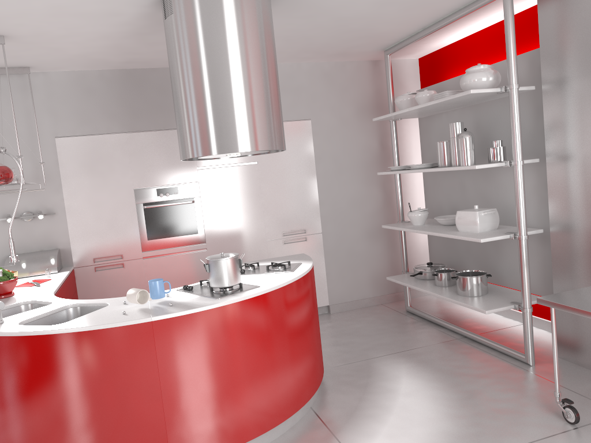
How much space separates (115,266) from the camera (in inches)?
186

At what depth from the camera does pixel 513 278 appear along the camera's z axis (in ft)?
13.5

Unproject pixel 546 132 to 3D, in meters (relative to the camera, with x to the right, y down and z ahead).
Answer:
(1.73, -0.61, 3.52)

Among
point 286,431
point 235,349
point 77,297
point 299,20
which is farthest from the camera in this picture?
point 77,297

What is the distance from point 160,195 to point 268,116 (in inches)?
86.7

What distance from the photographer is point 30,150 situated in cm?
445

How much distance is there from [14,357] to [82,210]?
2296 millimetres

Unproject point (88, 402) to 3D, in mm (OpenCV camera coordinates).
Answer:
(-1005, 879, 2479)

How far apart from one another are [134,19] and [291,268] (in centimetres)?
191

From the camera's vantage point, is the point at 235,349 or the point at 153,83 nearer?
the point at 235,349

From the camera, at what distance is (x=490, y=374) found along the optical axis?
3519 mm

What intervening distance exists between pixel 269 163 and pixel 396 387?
2552 mm

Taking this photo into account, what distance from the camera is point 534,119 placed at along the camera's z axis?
12.1 ft

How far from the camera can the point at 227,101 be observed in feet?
9.19

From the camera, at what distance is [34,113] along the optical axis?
14.0 feet

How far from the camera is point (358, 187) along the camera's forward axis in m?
5.41

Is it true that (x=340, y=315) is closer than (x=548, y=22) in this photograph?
No

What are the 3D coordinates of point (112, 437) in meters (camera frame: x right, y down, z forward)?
(-0.89, 1.06, 2.50)

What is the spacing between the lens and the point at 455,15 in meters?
3.86

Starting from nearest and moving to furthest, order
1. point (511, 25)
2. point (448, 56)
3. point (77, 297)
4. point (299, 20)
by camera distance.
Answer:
point (511, 25)
point (299, 20)
point (77, 297)
point (448, 56)

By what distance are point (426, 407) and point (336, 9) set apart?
8.83 ft

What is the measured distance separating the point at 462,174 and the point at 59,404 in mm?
3617

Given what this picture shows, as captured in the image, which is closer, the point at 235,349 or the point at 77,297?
the point at 235,349
